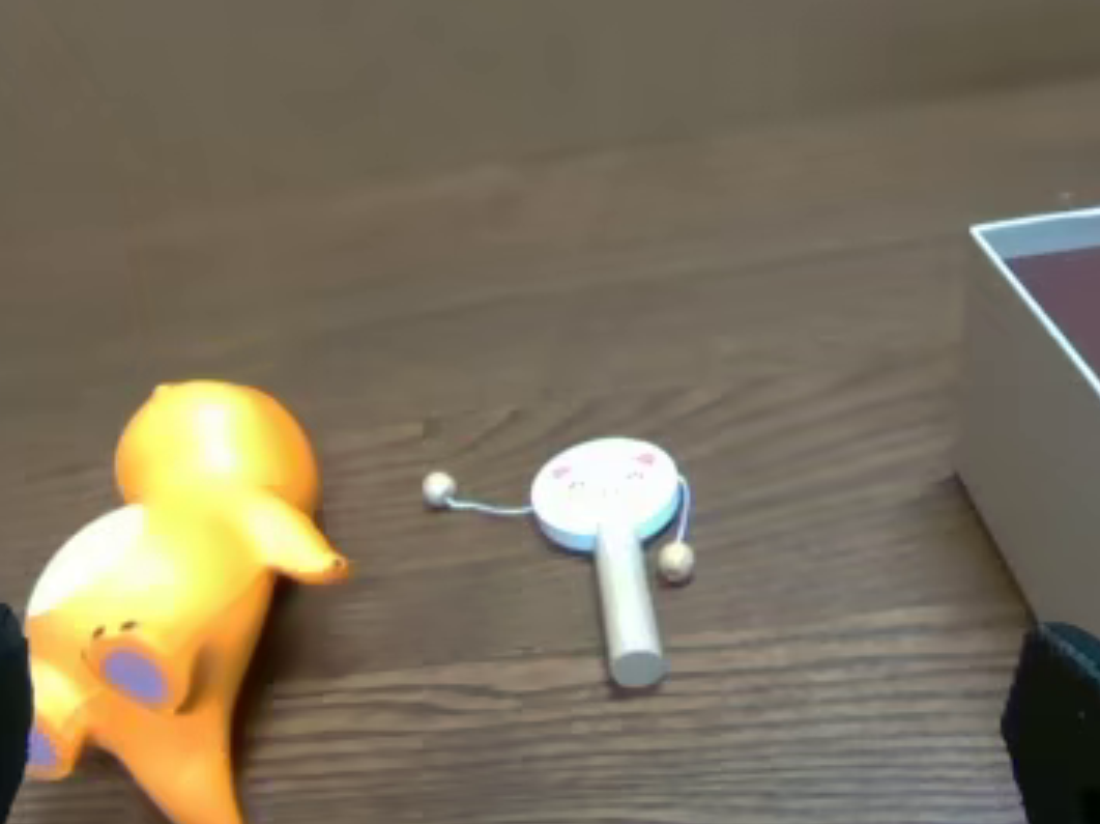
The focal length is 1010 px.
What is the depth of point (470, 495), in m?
0.363
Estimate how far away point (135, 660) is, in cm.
23.8
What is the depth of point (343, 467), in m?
0.390
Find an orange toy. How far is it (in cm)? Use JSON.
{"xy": [153, 592], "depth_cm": 24.7}
